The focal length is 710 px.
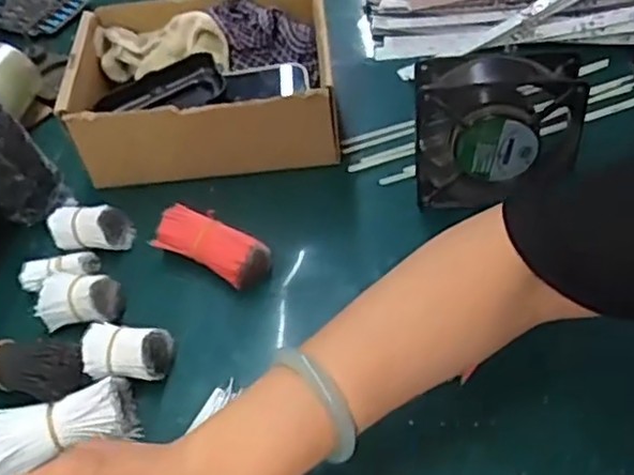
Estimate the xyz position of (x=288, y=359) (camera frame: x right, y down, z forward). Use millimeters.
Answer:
(-15, 65, 378)

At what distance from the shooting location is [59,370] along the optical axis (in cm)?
47.1

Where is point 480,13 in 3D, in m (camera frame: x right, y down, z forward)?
(0.172, -0.236, 0.743)

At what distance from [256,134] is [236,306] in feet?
0.489

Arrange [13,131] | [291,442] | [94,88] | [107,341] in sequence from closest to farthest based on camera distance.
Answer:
[291,442] < [107,341] < [13,131] < [94,88]

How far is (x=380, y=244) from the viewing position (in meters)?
0.557

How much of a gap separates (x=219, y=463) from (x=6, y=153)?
32.7cm

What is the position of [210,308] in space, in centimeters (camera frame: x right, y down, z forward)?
(-7.8, 5.2, 52.7)

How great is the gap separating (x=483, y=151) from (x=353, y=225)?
0.404ft

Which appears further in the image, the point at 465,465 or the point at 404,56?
the point at 404,56

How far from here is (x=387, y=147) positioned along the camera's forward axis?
24.92 inches

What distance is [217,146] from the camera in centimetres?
59.4

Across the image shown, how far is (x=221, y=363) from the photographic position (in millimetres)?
496

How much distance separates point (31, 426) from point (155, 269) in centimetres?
15.5

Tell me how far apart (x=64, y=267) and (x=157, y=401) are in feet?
0.432

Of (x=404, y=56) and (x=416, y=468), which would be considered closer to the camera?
(x=416, y=468)

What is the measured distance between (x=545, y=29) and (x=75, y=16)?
50.8 cm

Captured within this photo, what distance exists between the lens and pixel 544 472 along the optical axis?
414mm

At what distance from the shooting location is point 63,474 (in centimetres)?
33.7

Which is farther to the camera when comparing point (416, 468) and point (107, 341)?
point (107, 341)

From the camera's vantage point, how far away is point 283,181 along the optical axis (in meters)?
0.625

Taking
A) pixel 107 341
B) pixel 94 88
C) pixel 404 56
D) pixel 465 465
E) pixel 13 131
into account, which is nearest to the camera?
pixel 465 465

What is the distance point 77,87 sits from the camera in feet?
1.961
